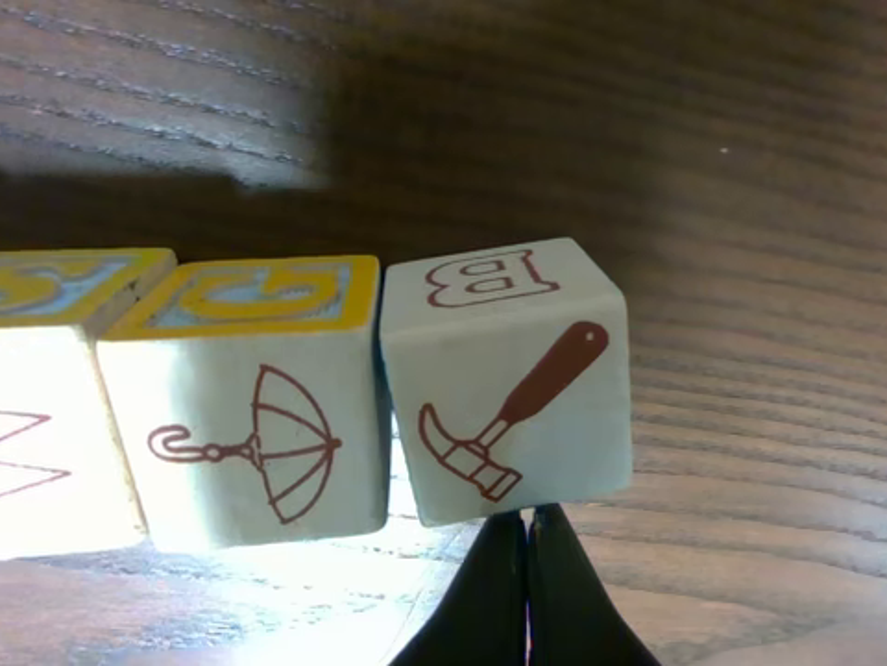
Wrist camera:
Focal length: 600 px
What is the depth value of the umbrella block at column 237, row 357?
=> approximately 0.068 meters
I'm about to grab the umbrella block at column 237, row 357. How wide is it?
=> approximately 0.030 meters
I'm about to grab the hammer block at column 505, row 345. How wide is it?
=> approximately 0.029 meters
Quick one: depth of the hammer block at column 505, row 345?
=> approximately 0.072 meters
